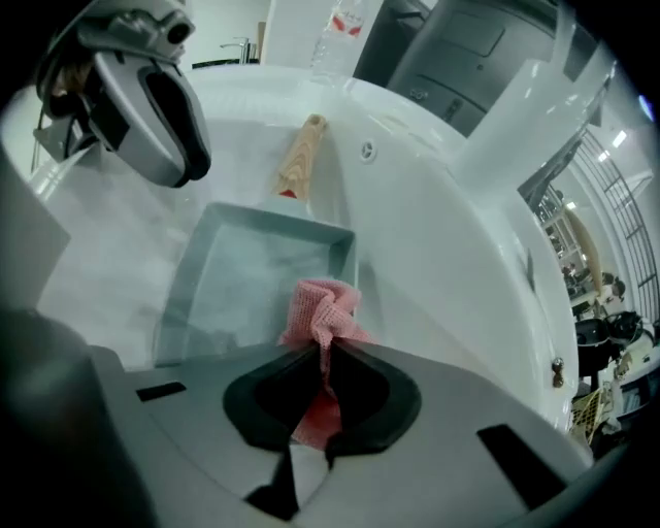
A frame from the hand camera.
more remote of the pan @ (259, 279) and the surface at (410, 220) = the pan @ (259, 279)
